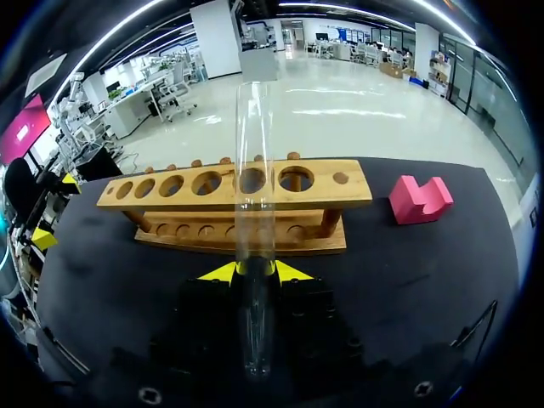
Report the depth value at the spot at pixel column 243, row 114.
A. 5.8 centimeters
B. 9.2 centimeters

B. 9.2 centimeters

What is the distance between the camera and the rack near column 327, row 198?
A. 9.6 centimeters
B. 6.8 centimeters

A. 9.6 centimeters

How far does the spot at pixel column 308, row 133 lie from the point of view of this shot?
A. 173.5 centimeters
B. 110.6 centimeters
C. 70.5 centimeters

A. 173.5 centimeters

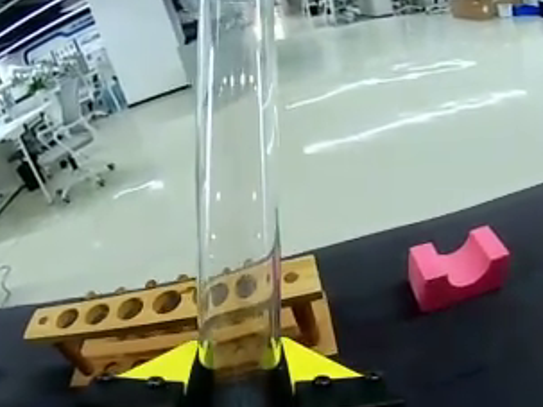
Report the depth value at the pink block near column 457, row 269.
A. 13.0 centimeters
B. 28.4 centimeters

B. 28.4 centimeters

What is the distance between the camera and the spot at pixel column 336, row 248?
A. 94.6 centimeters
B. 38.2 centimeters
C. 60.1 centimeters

B. 38.2 centimeters

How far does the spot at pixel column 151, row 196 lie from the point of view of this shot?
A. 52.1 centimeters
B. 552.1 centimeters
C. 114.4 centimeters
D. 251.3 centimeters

D. 251.3 centimeters

